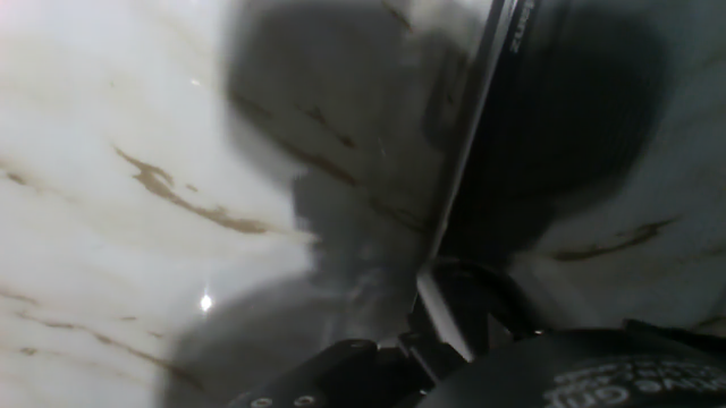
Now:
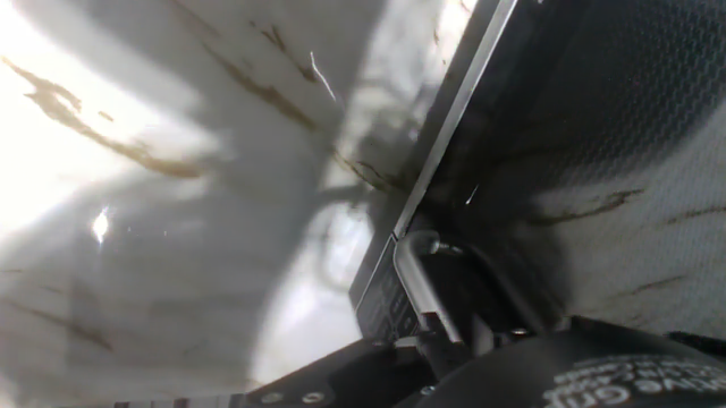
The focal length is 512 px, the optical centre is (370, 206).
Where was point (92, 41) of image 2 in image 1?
[180, 132]
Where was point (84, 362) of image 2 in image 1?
[179, 397]
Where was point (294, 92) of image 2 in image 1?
[337, 156]
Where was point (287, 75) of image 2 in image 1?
[330, 143]
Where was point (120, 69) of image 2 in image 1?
[201, 151]
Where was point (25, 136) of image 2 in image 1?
[133, 208]
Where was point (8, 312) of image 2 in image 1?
[119, 354]
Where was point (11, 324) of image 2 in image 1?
[122, 364]
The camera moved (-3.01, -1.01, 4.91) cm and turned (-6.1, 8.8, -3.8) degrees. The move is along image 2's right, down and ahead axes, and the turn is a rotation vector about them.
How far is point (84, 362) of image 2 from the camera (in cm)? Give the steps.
Same point in image 1: (179, 397)
Lens distortion: small
Without the rotation = (179, 397) rotated by (6.1, -8.8, 3.8) degrees = (80, 333)
Parallax in y = 333 − 362 = -29 px
Pixels from centre = 333 − 206 = 127 px
Depth = (focal length × move down − pixels from centre × move ahead) / parallax = (512 × (-1.01) − 127 × 4.91) / (-29) = (-517.12 − 623.57) / (-29) = -1140.69 / (-29) = 39.3 cm
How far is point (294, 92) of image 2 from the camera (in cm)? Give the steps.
Same point in image 1: (337, 156)
Lens distortion: small
Without the rotation = (337, 156) rotated by (6.1, -8.8, 3.8) degrees = (261, 94)
Parallax in x = 261 − 294 = -33 px
Pixels from centre = 261 − 370 = -109 px
Depth = (focal length × move right − pixels from centre × move ahead) / parallax = (512 × (-3.01) − (-109) × 4.91) / (-33) = (-1541.12 − (-535.19)) / (-33) = -1005.93 / (-33) = 30.5 cm
